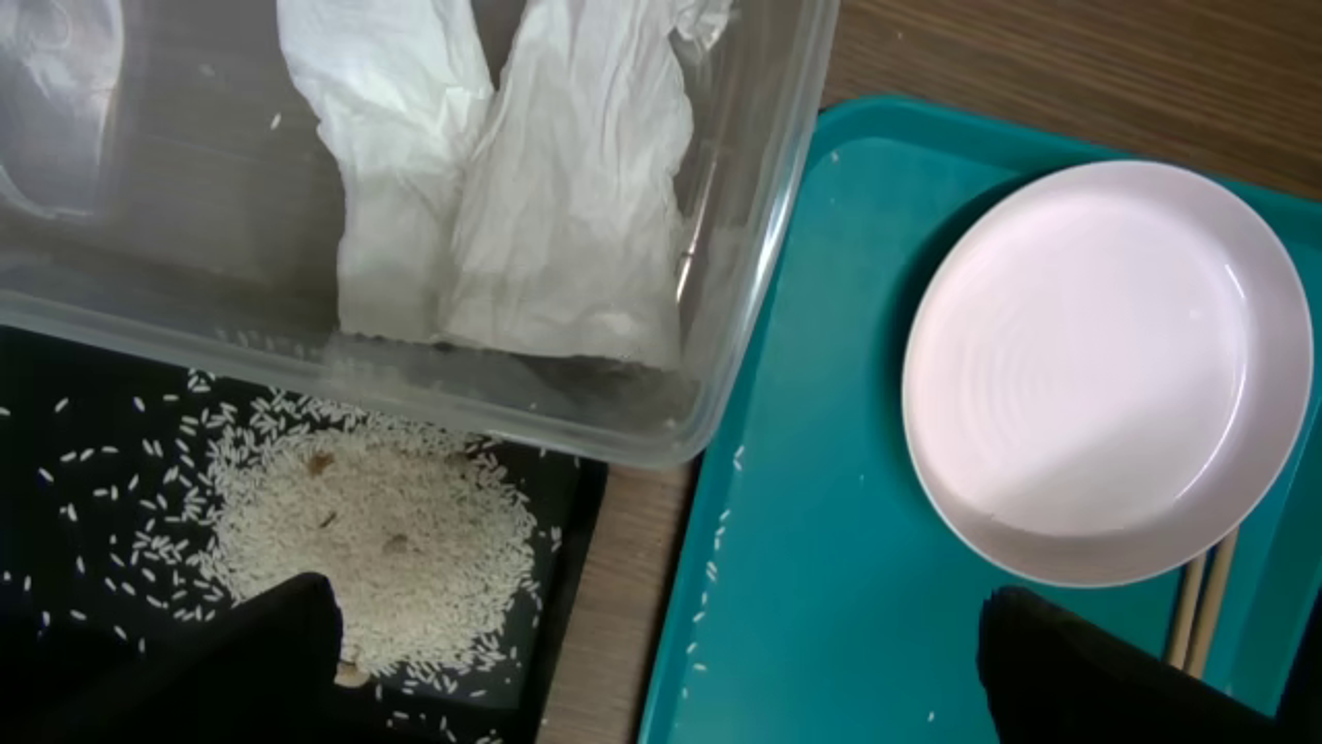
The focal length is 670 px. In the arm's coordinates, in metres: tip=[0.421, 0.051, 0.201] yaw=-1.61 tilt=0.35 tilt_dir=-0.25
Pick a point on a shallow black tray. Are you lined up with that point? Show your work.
Shallow black tray: at (52, 370)
Where the gripper would land: (632, 449)
Error right in the picture ≈ -0.239 m
Error up in the picture ≈ 0.011 m
Picture right, in the arm's axes = (cos(yaw), sin(yaw)) = (cos(-1.61), sin(-1.61)) = (-0.039, -0.999)
Picture up, in the arm's axes = (-sin(yaw), cos(yaw)) = (0.999, -0.039)
Move = error right * picture right + error up * picture up = -0.239 * (-0.039, -0.999) + 0.011 * (0.999, -0.039) = (0.020, 0.238) m
Goal = tip + move = (0.421, 0.051) + (0.020, 0.238) = (0.441, 0.289) m
Distance to move = sqrt(0.020^2 + 0.238^2) = 0.239 m
Lined up (within 0.02 m)? 0.239 >= 0.02, so no
